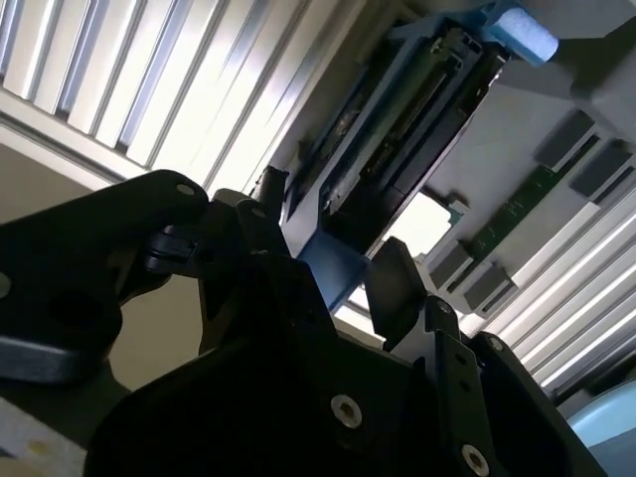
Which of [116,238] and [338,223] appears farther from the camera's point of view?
[338,223]

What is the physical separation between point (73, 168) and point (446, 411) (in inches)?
11.33

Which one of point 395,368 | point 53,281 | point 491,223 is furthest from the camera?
point 491,223

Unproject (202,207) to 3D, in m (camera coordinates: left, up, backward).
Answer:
(0.031, 0.008, -0.106)

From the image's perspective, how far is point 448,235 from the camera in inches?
11.18

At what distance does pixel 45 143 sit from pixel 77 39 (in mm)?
77

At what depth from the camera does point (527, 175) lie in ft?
0.87

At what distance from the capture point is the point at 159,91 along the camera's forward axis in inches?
9.74

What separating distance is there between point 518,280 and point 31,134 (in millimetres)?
376

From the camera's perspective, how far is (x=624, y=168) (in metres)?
0.24

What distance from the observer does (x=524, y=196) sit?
0.26 meters

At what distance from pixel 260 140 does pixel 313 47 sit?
0.218ft

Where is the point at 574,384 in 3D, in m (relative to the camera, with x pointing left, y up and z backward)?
(-0.247, -0.142, -0.372)

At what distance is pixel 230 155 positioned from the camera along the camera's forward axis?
0.27 metres

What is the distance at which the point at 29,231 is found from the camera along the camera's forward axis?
71mm

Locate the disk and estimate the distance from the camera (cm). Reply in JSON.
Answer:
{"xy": [397, 129], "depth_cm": 11.0}

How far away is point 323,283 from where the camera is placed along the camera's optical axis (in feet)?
0.41

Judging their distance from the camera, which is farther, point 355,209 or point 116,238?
point 355,209
